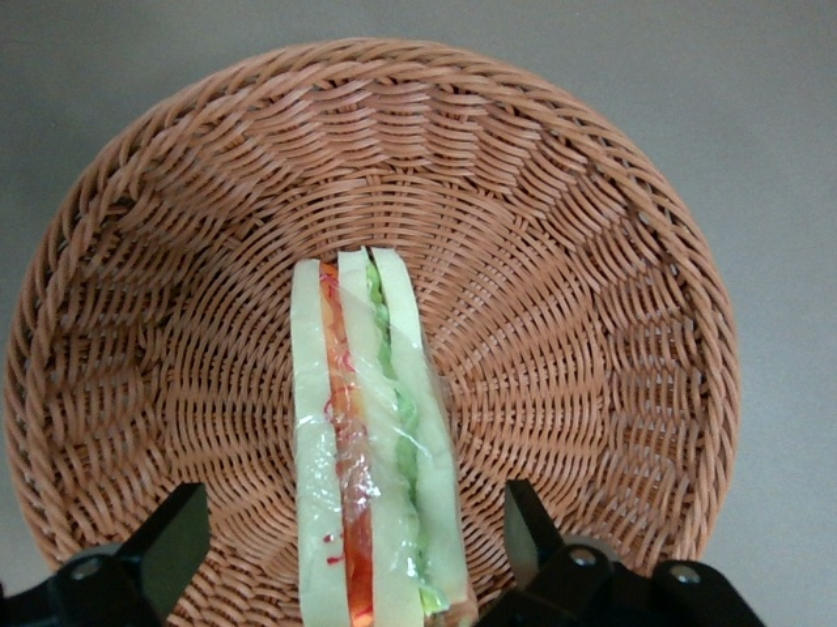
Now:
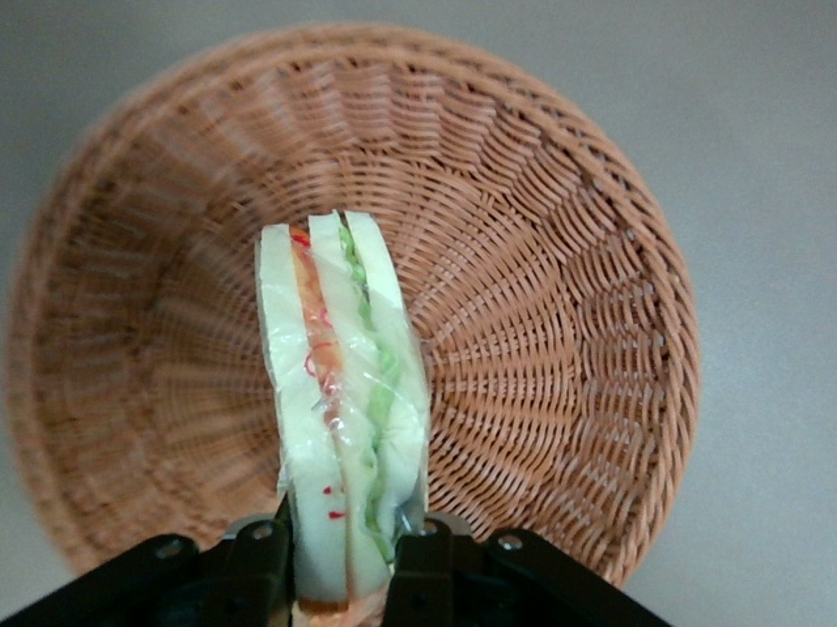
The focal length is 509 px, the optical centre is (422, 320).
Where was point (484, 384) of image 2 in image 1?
[512, 415]
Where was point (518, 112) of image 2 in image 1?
[564, 140]
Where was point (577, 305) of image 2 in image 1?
[608, 334]
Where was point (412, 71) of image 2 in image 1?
[455, 92]
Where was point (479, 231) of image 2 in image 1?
[511, 257]
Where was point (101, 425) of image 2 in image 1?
[108, 451]
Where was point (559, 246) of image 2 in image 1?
[593, 274]
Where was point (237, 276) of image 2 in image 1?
[256, 296]
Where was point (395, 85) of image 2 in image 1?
[435, 105]
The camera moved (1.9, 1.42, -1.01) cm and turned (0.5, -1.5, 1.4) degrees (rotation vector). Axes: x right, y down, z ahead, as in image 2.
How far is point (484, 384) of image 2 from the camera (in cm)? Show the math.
Same point in image 1: (512, 415)
Lens distortion: small
With the camera's turn undone = (512, 415) rotated by (-0.5, 1.5, -1.4) degrees = (528, 418)
Disparity in x = 528 - 484 = 44 px
Pixels from centre = 528 - 422 = 106 px
Depth = (focal length * move right - pixels from centre * move ahead) / disparity = (509 * 1.9 - 106 * (-1.01)) / 44 = (967.1 - (-107.06)) / 44 = 1074.16 / 44 = 24.4 cm
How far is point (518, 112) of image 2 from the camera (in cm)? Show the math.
Same point in image 1: (564, 140)
Lens distortion: small
With the camera's turn undone = (564, 140) rotated by (-0.5, 1.5, -1.4) degrees = (574, 140)
Disparity in x = 574 - 518 = 56 px
Pixels from centre = 574 - 422 = 152 px
Depth = (focal length * move right - pixels from centre * move ahead) / disparity = (509 * 1.9 - 152 * (-1.01)) / 56 = (967.1 - (-153.52)) / 56 = 1120.62 / 56 = 20.0 cm
